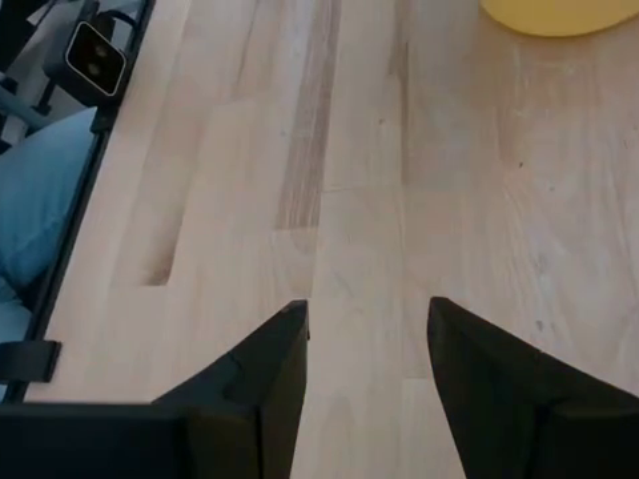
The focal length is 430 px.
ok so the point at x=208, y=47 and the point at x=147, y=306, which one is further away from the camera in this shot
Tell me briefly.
My answer is the point at x=208, y=47.

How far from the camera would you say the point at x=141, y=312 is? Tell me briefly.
0.255 m or so.

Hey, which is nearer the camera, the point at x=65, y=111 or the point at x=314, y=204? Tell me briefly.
The point at x=314, y=204, it seems.

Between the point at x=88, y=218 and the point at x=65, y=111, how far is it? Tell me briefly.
Straight line: 2.185 m.

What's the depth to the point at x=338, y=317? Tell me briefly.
I'd say 0.208 m.

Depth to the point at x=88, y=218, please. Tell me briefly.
Maybe 0.307 m.

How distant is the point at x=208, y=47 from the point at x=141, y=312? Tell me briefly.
It comes to 0.209 m.

